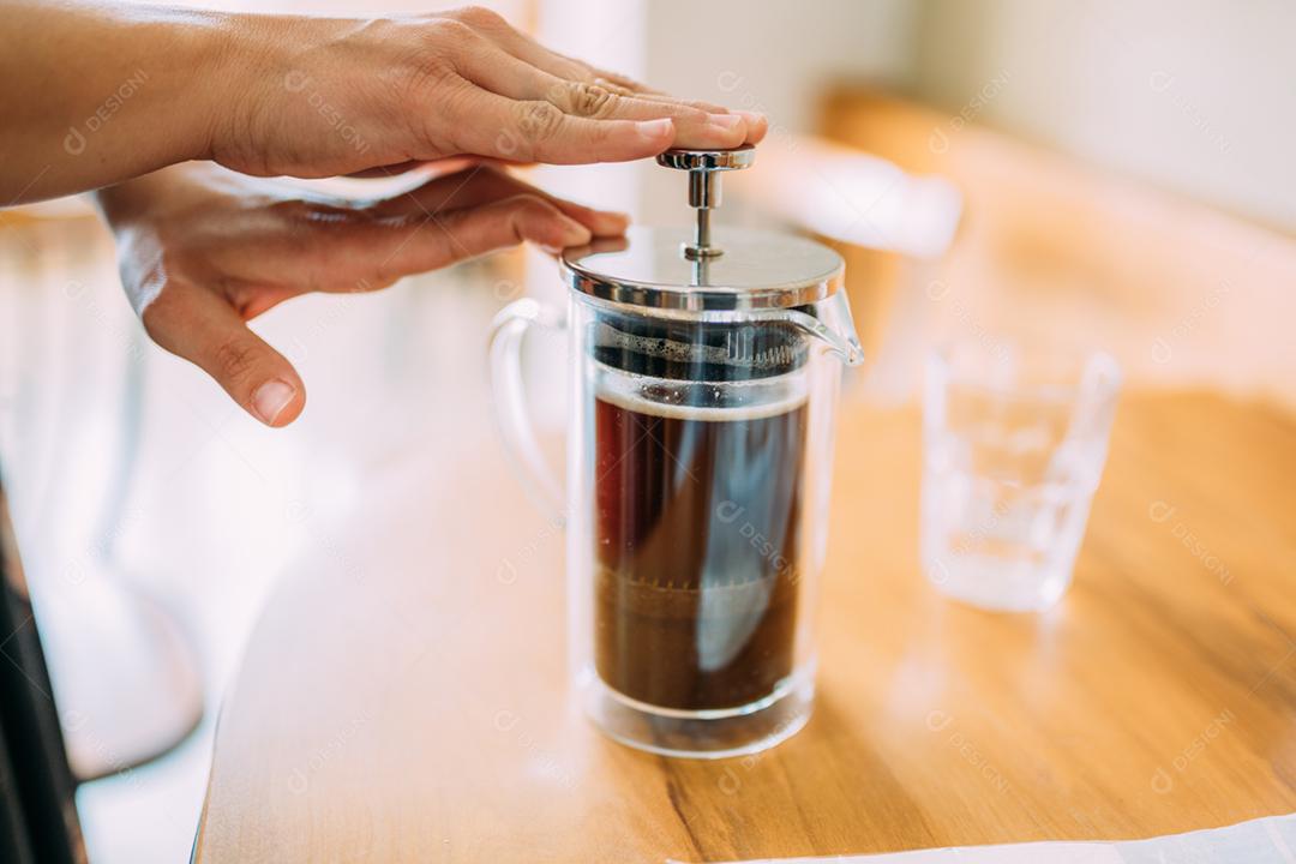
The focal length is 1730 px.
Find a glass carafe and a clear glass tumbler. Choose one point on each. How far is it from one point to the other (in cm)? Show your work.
Glass carafe: at (695, 475), depth ≈ 59.2 cm
Clear glass tumbler: at (1009, 467), depth ≈ 77.2 cm
Gap in the image plane ≈ 14.6 cm
Depth gap = 77.2 − 59.2 = 18.0 cm
Distance = √(gap in the image plane² + depth gap²) = √(14.6² + 18.0²) = 23.2 cm
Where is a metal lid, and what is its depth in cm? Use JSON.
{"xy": [703, 276], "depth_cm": 57.7}
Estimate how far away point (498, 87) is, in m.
0.620
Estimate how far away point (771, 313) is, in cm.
57.3
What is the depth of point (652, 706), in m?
0.628
